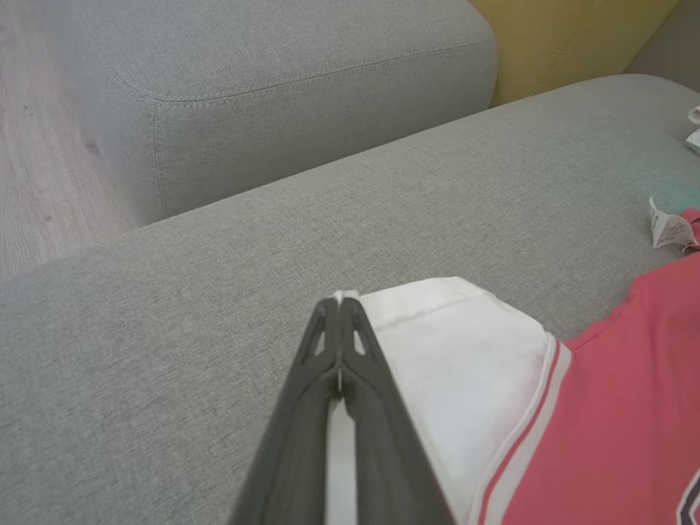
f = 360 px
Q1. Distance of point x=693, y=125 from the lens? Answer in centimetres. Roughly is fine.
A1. 39 centimetres.

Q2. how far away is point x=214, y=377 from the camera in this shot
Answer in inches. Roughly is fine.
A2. 6 inches.

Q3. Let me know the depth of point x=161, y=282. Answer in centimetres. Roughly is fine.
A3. 19 centimetres.

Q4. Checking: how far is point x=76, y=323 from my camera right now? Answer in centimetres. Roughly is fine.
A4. 17 centimetres.

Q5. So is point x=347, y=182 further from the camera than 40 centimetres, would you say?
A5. No.

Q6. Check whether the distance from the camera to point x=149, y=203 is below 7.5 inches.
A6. No.

